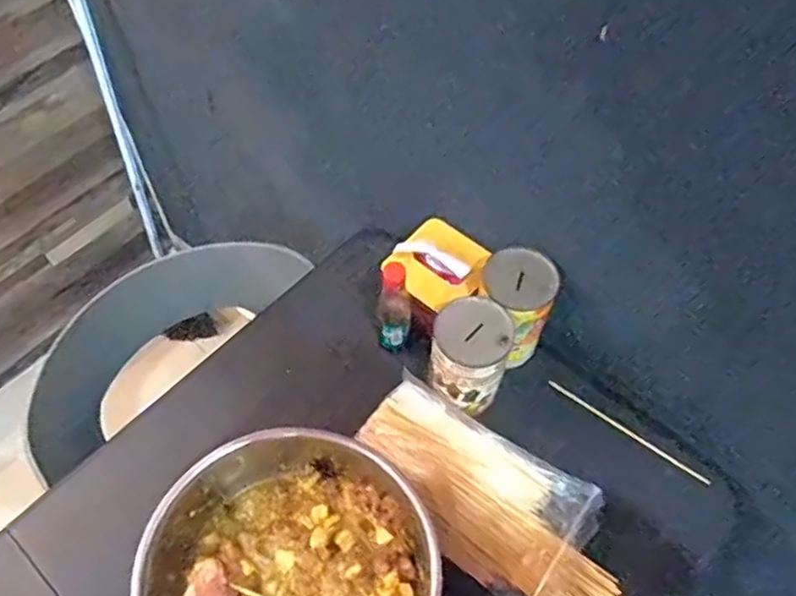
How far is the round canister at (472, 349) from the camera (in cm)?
74.9
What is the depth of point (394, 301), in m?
0.752
